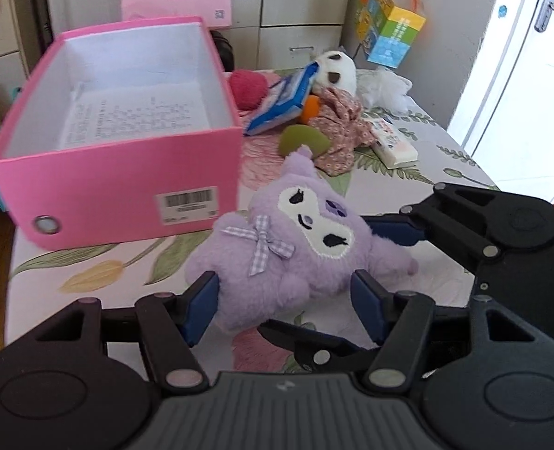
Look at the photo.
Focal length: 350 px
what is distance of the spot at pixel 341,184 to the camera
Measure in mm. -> About 372 mm.
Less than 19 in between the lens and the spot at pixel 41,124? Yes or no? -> Yes.
